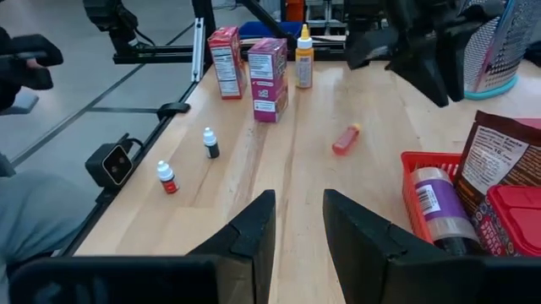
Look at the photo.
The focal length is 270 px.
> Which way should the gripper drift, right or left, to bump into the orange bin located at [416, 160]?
right
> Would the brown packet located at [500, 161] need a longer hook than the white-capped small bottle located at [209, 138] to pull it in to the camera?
no
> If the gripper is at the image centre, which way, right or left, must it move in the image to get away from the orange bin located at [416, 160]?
left
